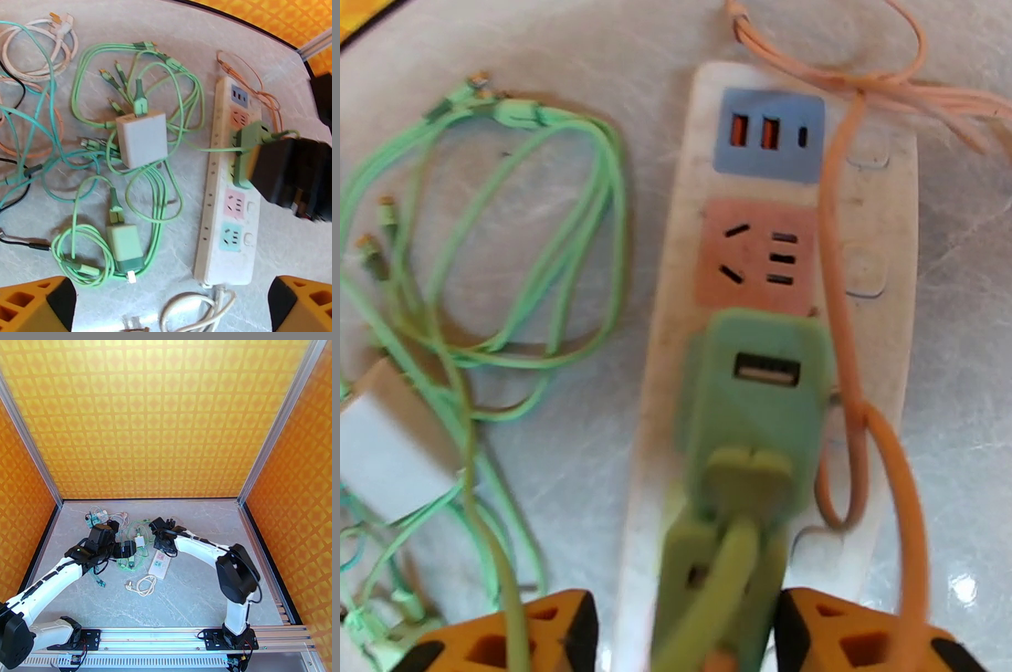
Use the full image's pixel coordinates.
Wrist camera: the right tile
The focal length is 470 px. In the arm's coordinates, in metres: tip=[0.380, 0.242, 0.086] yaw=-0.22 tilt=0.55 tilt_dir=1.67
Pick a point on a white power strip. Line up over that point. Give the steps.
White power strip: pixel (891, 221)
Where the gripper would land: (695, 593)
Error right in the image ≈ 0.053 m
Error up in the image ≈ 0.092 m
Image right, in the arm's axes = (cos(yaw), sin(yaw)) = (cos(-0.22), sin(-0.22)) = (0.976, -0.218)
Image up, in the arm's axes = (-sin(yaw), cos(yaw)) = (0.218, 0.976)
Move = error right × image right + error up × image up = 0.053 × (0.976, -0.218) + 0.092 × (0.218, 0.976) = (0.072, 0.078) m
Target = tip + move = (0.380, 0.242) + (0.072, 0.078) = (0.452, 0.320) m
Distance to move = √(0.072² + 0.078²) = 0.106 m
Already lined up (within 0.02 m)? 0.106 ≥ 0.02, so no
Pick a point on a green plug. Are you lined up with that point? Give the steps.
Green plug: pixel (757, 409)
Where the gripper would land: (695, 593)
Error right in the image ≈ 0.013 m
Error up in the image ≈ 0.040 m
Image right, in the arm's axes = (cos(yaw), sin(yaw)) = (cos(-0.22), sin(-0.22)) = (0.976, -0.218)
Image up, in the arm's axes = (-sin(yaw), cos(yaw)) = (0.218, 0.976)
Move = error right × image right + error up × image up = 0.013 × (0.976, -0.218) + 0.040 × (0.218, 0.976) = (0.021, 0.036) m
Target = tip + move = (0.380, 0.242) + (0.021, 0.036) = (0.401, 0.278) m
Distance to move = √(0.021² + 0.036²) = 0.042 m
Lined up (within 0.02 m)? 0.042 ≥ 0.02, so no
